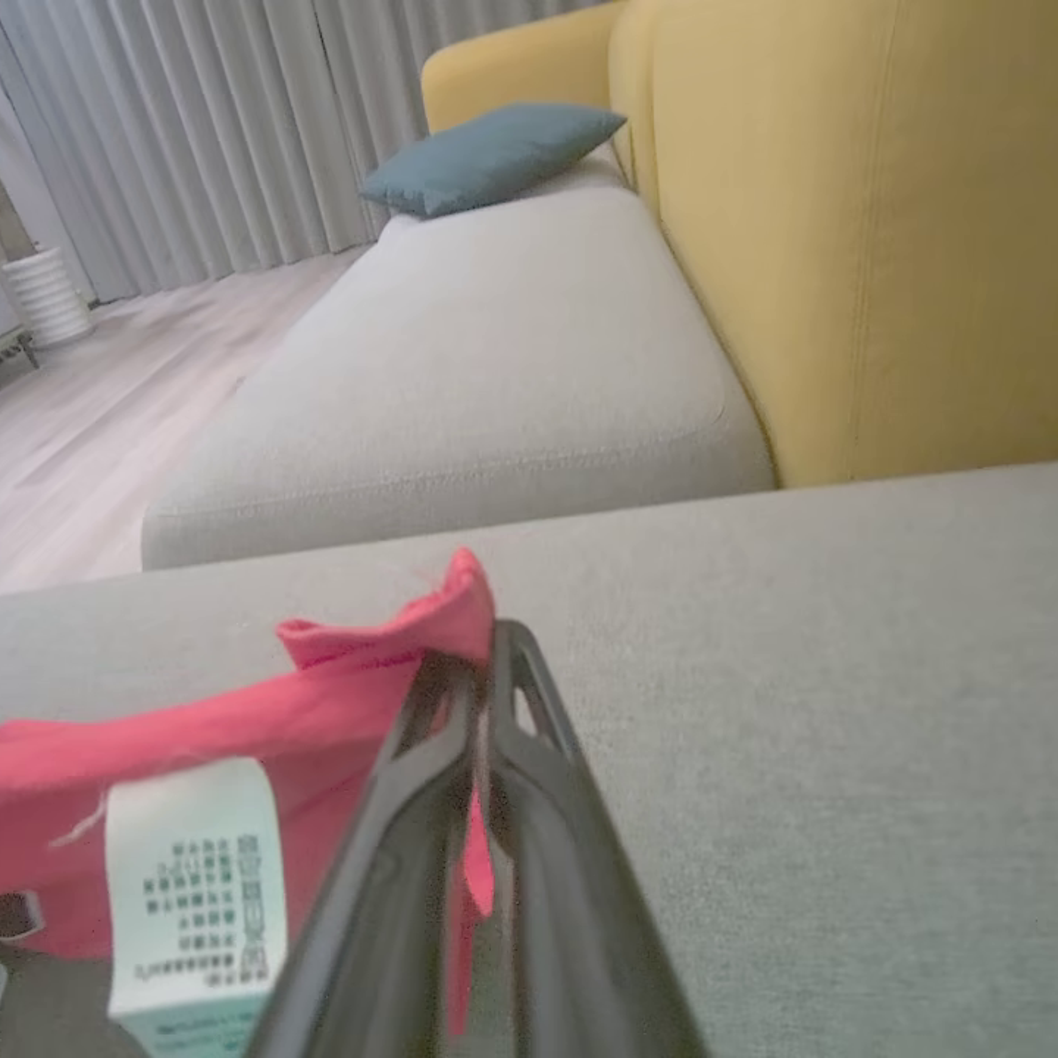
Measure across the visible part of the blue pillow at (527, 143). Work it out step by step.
True size: about 51.8 cm
Opposite edges: (382, 202), (607, 111)
Size in pixels = sqrt((607 - 382)^2 + (202 - 111)^2) = 243 px
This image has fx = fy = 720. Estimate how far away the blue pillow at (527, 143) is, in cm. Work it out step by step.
Distance from the camera = focal length * true size / size in pixels = 720 * 51.8 / 243 = 153.5 cm
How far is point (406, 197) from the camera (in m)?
1.55
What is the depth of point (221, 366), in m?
2.30
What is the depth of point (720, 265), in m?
0.72
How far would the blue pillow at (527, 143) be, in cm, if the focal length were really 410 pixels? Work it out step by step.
Distance from the camera = focal length * true size / size in pixels = 410 * 51.8 / 243 = 87.4 cm
